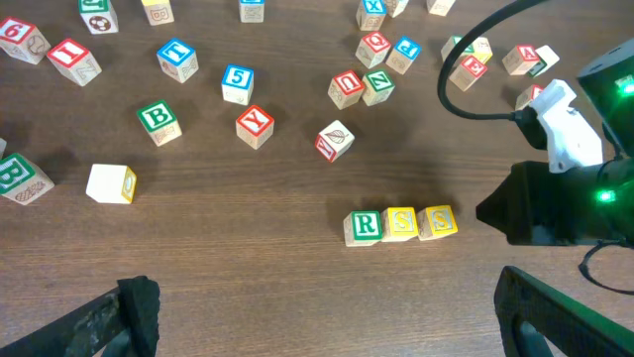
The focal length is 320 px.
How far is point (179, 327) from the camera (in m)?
0.29
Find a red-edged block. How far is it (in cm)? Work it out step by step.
Location: (254, 123)
Opposite edges: (242, 139), (266, 114)
Span in pixels = √((266 − 242)² + (139 − 114)²) = 35 px
True span ≈ 3.9 cm
Depth = focal length × true span ÷ span in pixels = 320 × 3.9 ÷ 35 = 35.7 cm
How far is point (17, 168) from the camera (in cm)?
28.4
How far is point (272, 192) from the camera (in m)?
0.35
